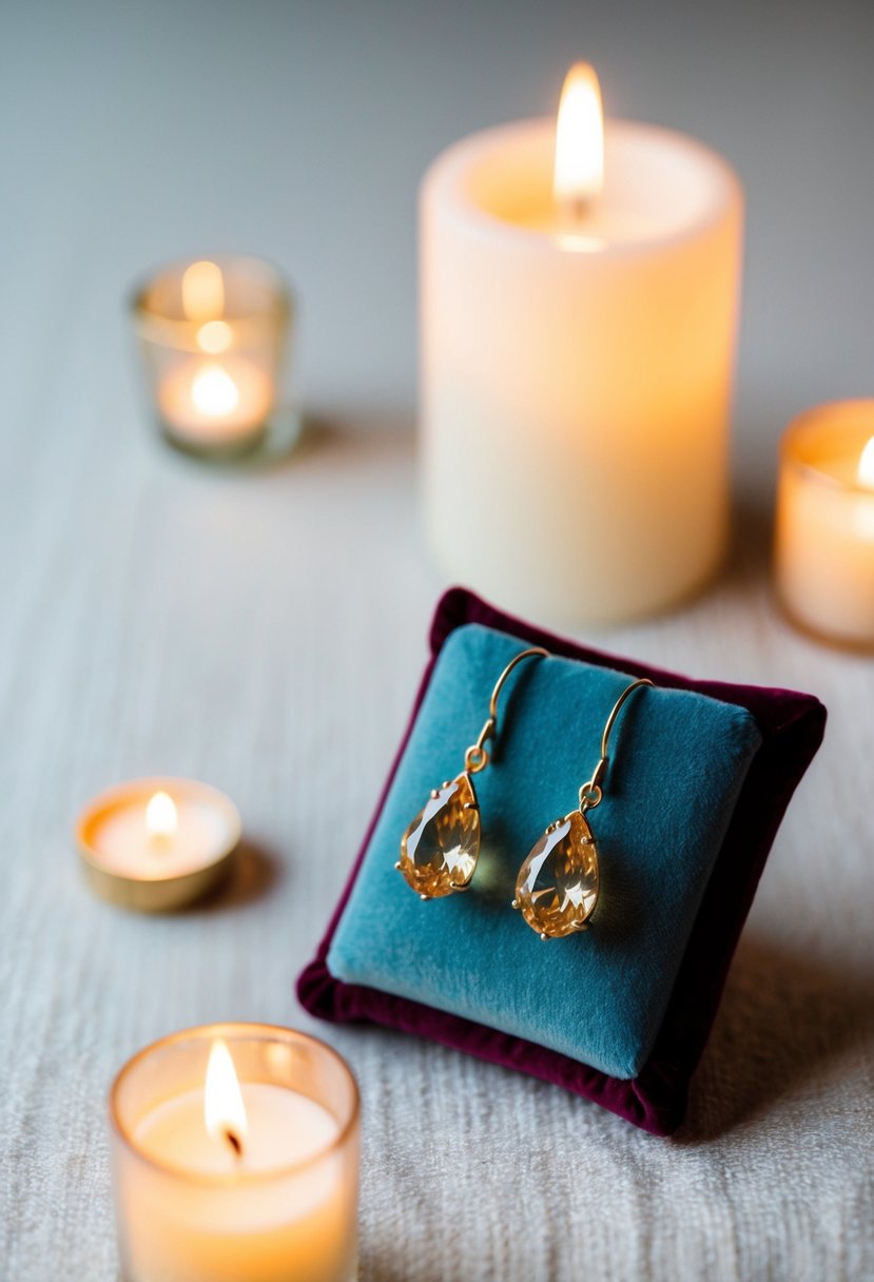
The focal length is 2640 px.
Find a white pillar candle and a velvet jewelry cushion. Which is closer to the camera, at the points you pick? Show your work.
White pillar candle: pixel (578, 367), depth ≈ 59.5 cm
Velvet jewelry cushion: pixel (645, 848), depth ≈ 48.1 cm
Compare the depths: 48.1 < 59.5
Closer to the camera: velvet jewelry cushion
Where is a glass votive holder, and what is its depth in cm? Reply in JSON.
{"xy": [213, 350], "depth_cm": 67.3}
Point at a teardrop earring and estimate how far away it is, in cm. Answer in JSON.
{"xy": [453, 815], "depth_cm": 48.3}
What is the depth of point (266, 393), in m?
0.690
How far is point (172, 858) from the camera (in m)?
0.546
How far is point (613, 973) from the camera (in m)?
0.478
